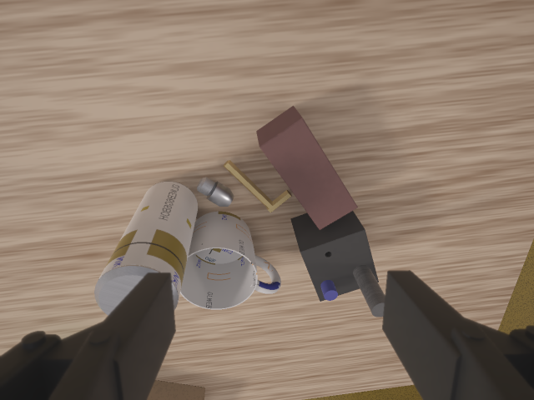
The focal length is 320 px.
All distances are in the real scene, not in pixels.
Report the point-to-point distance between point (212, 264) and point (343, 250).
147 mm
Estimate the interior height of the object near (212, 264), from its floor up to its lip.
63 mm
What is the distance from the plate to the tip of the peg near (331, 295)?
14 mm
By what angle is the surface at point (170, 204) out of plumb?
0°
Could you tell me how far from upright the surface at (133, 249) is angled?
0°
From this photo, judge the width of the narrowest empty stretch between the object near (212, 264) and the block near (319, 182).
63 mm
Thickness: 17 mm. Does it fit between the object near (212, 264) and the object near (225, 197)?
no
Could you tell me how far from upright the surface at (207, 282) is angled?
3°
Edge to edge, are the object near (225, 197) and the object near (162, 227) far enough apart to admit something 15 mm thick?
no
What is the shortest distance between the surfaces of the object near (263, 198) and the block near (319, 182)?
8 mm
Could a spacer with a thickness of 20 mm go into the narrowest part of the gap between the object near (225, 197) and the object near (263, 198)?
no
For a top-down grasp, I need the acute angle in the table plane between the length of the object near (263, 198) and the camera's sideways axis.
49°
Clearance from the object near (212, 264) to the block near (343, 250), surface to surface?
31 mm
